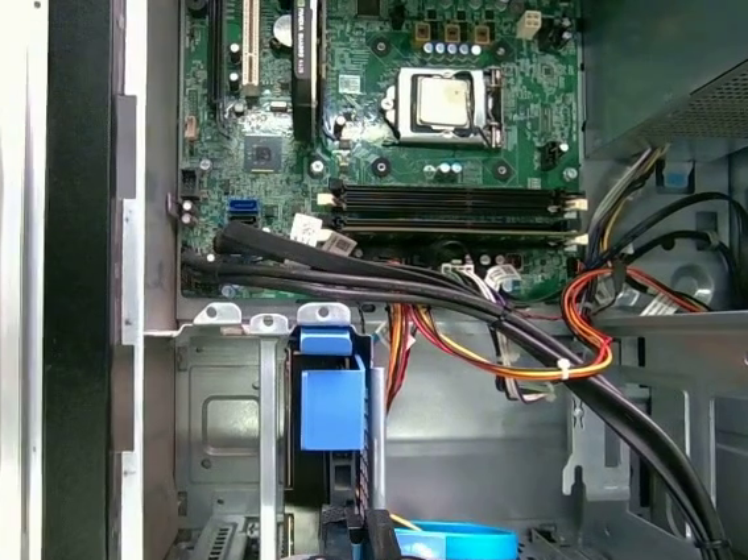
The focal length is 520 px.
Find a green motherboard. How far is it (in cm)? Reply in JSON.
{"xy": [242, 152], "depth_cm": 31.3}
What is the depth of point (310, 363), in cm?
17.4
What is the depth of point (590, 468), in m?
0.277
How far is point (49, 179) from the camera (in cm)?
15.0
